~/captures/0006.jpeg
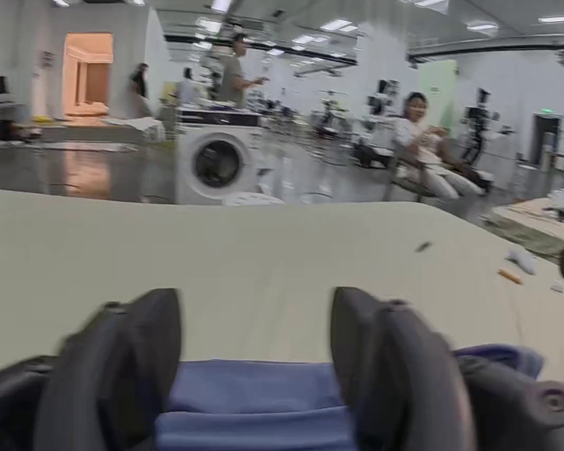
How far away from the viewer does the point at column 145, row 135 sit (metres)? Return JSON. {"answer_m": 1.73}
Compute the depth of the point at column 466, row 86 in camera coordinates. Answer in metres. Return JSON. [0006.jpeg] {"answer_m": 4.42}
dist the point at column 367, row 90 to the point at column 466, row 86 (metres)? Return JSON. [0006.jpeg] {"answer_m": 2.74}
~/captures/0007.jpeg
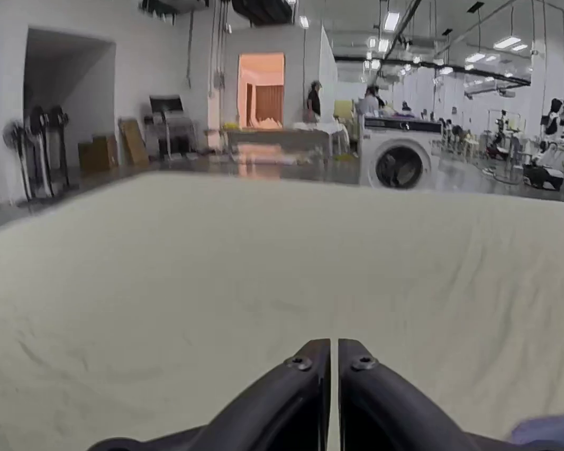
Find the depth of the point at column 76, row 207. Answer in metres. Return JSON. {"answer_m": 0.80}
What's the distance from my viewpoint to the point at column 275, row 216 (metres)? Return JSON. {"answer_m": 0.73}
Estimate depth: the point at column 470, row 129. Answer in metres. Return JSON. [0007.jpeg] {"answer_m": 6.53}
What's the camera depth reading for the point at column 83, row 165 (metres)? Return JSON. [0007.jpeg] {"answer_m": 4.92}
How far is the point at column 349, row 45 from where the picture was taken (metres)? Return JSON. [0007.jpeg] {"answer_m": 7.06}
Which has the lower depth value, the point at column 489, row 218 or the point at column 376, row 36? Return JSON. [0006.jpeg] {"answer": "point at column 489, row 218"}
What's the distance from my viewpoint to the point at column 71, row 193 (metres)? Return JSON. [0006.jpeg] {"answer_m": 2.41}
